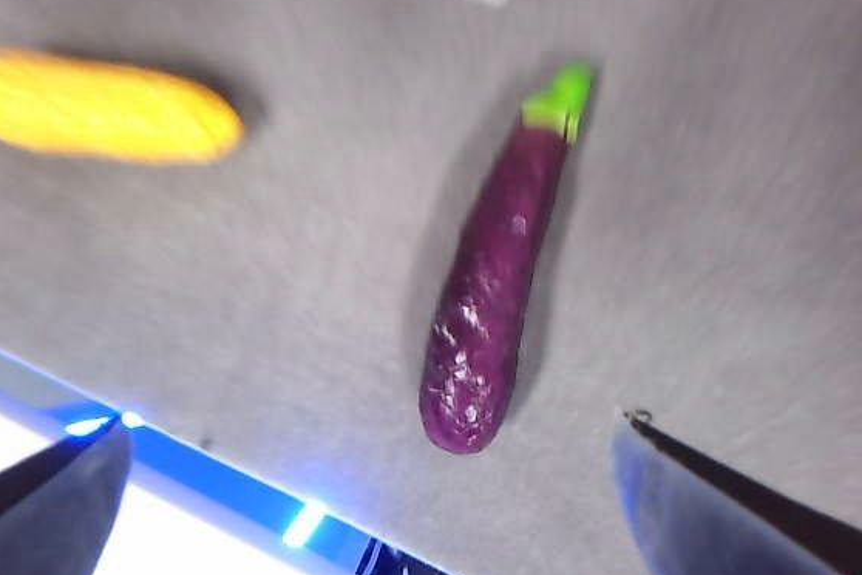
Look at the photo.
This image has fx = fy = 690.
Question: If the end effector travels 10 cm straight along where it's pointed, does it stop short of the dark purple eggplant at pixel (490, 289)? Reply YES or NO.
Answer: YES

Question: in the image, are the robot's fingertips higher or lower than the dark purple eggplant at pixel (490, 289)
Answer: lower

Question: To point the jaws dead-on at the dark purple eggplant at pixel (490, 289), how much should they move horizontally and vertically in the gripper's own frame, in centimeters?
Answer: 4.5 cm right; 3.0 cm down

